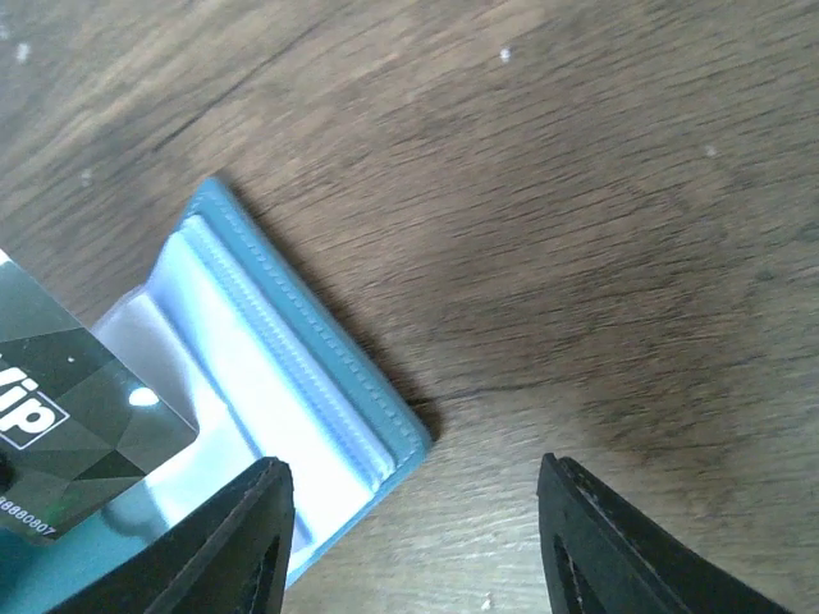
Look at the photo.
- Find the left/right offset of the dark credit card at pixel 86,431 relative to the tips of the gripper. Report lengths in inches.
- Left: 3.4in.
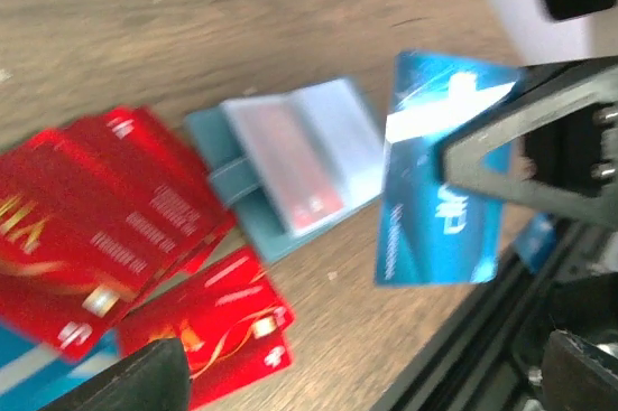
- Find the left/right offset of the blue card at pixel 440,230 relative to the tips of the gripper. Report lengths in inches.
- Right: 1.1in.
